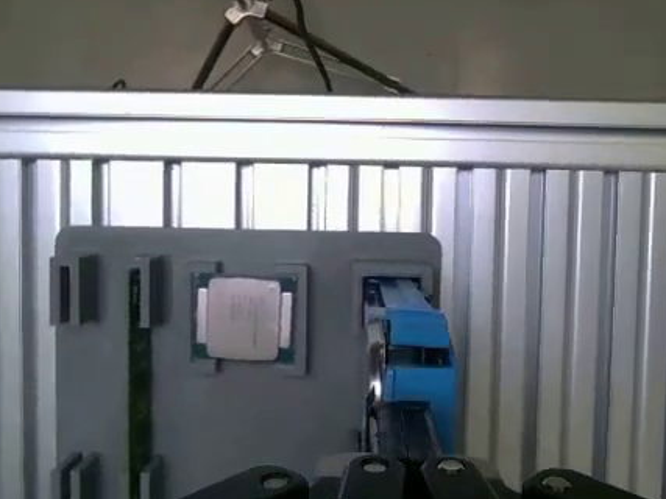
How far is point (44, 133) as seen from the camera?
33.7 cm

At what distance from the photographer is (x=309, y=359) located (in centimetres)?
33.1

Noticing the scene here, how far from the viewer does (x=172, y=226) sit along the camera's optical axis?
0.33 m

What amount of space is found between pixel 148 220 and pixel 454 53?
0.89 meters

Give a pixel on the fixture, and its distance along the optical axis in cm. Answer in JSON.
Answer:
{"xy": [320, 404], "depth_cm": 33.3}

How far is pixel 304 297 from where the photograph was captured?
0.32 m

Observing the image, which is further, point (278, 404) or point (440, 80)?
point (440, 80)

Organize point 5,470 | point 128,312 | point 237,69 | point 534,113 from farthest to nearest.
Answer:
point 237,69
point 5,470
point 534,113
point 128,312

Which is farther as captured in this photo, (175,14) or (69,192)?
(175,14)

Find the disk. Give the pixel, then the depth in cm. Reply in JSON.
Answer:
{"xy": [410, 350], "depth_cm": 17.9}

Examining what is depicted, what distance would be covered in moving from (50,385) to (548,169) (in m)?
0.30

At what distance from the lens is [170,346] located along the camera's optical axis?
1.091 ft

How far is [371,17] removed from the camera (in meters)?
1.09

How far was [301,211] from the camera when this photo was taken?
0.33 m

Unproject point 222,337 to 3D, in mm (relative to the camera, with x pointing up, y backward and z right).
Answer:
(-45, -319, -57)

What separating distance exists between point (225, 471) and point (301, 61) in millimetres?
865

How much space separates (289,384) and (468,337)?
10.1 centimetres

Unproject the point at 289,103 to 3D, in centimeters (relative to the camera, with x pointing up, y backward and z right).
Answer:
(7.9, -33.0, -2.3)

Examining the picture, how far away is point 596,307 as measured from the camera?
33.2 cm
